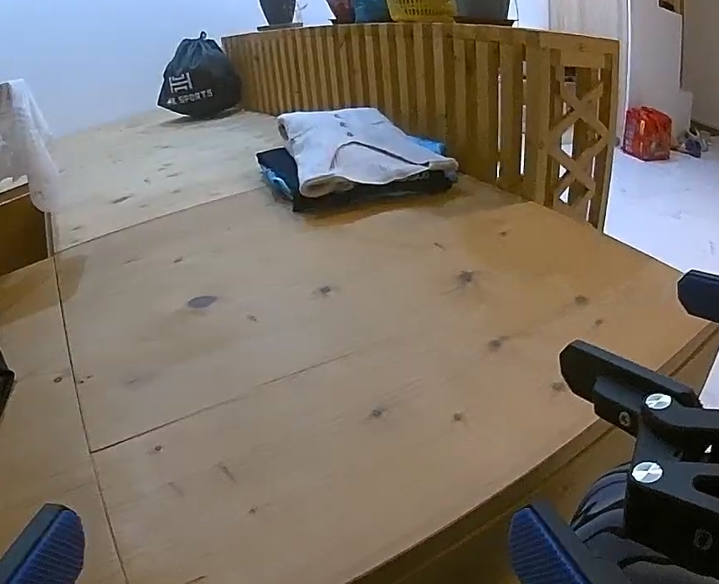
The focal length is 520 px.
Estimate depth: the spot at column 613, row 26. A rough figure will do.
2690 mm
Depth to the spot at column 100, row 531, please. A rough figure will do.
299 mm
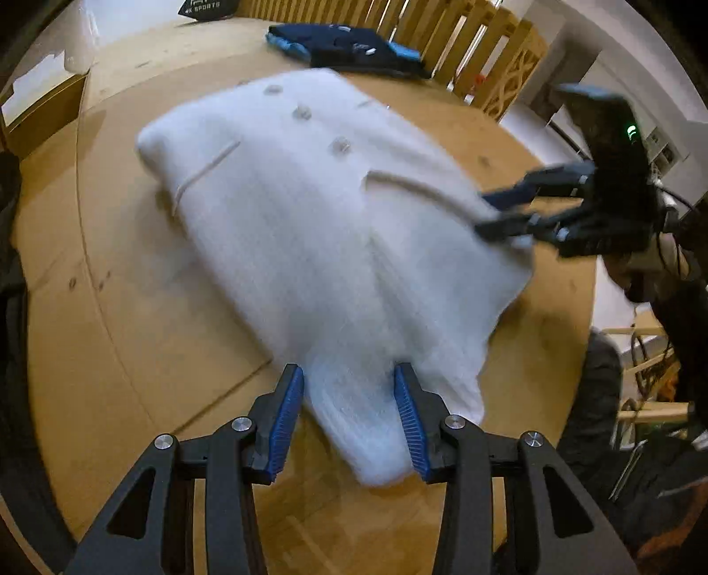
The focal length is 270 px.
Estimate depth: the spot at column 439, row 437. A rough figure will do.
70 mm
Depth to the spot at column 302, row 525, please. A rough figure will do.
91 mm
